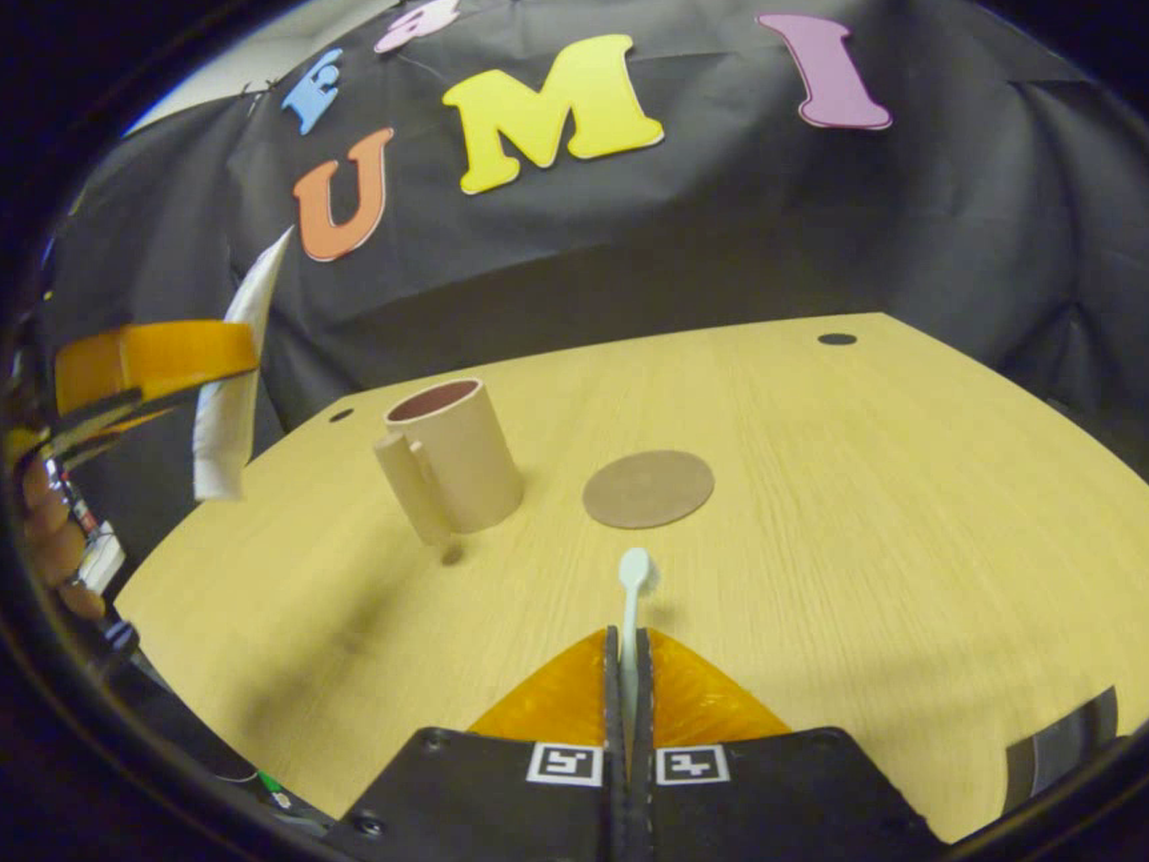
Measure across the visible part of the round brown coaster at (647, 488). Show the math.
Physical size ~ 9.3 cm
Opposite edges: (583, 499), (714, 480)
Size in the image = sqrt((714 - 583)**2 + (499 - 480)**2) = 132 px
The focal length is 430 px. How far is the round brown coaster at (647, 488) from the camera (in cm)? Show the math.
Distance = focal length * physical size / size in the image = 430 * 9.3 / 132 = 30.3 cm
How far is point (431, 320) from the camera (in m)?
0.706
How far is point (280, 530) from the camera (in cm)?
32.5
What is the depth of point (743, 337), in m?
0.590
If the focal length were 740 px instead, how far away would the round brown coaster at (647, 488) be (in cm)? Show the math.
Distance = focal length * physical size / size in the image = 740 * 9.3 / 132 = 52.1 cm
